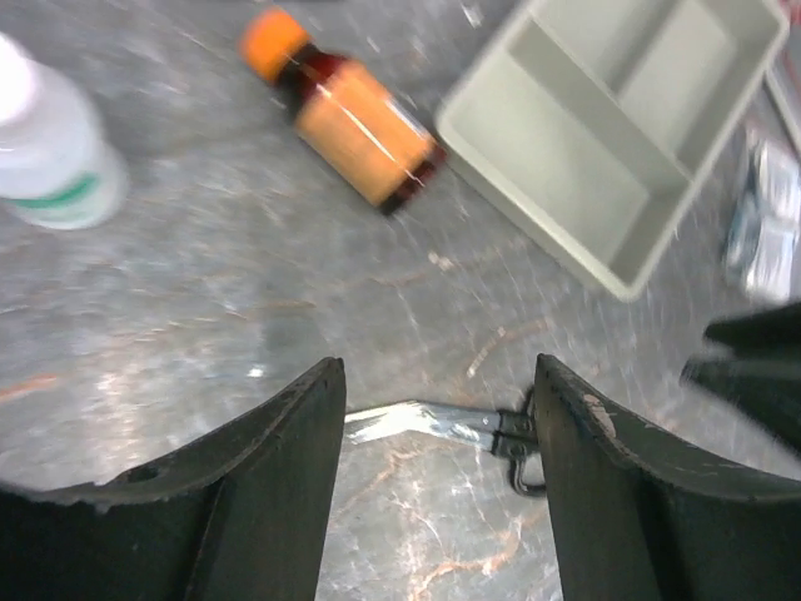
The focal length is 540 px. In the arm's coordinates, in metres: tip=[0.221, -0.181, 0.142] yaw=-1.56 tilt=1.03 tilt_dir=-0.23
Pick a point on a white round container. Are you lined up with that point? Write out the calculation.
White round container: pixel (6, 124)
Where the gripper would land if it went straight down: (346, 365)
Error right in the image ~ -0.112 m
Error up in the image ~ 0.067 m
Image right, in the arm's axes = (cos(yaw), sin(yaw)) = (cos(-1.56), sin(-1.56)) = (0.011, -1.000)
Image up, in the arm's axes = (-sin(yaw), cos(yaw)) = (1.000, 0.011)
Move = error right * image right + error up * image up = -0.112 * (0.011, -1.000) + 0.067 * (1.000, 0.011) = (0.066, 0.113) m
New position = tip + move = (0.221, -0.181) + (0.066, 0.113) = (0.287, -0.068) m
Length of the move = sqrt(0.066**2 + 0.113**2) = 0.131 m
Lined up (within 0.02 m)? 0.131 >= 0.02, so no
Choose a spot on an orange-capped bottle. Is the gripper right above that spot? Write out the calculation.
Orange-capped bottle: pixel (353, 124)
Where the gripper would land if it went straight down: (346, 365)
Error right in the image ~ -0.007 m
Error up in the image ~ 0.104 m
Image right, in the arm's axes = (cos(yaw), sin(yaw)) = (cos(-1.56), sin(-1.56)) = (0.011, -1.000)
Image up, in the arm's axes = (-sin(yaw), cos(yaw)) = (1.000, 0.011)
Move = error right * image right + error up * image up = -0.007 * (0.011, -1.000) + 0.104 * (1.000, 0.011) = (0.104, 0.008) m
New position = tip + move = (0.221, -0.181) + (0.104, 0.008) = (0.325, -0.173) m
Length of the move = sqrt(0.104**2 + 0.008**2) = 0.104 m
Lined up (within 0.02 m)? 0.104 >= 0.02, so no
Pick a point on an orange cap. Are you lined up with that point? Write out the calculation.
Orange cap: pixel (275, 36)
Where the gripper would land if it went straight down: (346, 365)
Error right in the image ~ -0.039 m
Error up in the image ~ 0.141 m
Image right, in the arm's axes = (cos(yaw), sin(yaw)) = (cos(-1.56), sin(-1.56)) = (0.011, -1.000)
Image up, in the arm's axes = (-sin(yaw), cos(yaw)) = (1.000, 0.011)
Move = error right * image right + error up * image up = -0.039 * (0.011, -1.000) + 0.141 * (1.000, 0.011) = (0.141, 0.041) m
New position = tip + move = (0.221, -0.181) + (0.141, 0.041) = (0.362, -0.140) m
Length of the move = sqrt(0.141**2 + 0.041**2) = 0.147 m
Lined up (within 0.02 m)? 0.147 >= 0.02, so no
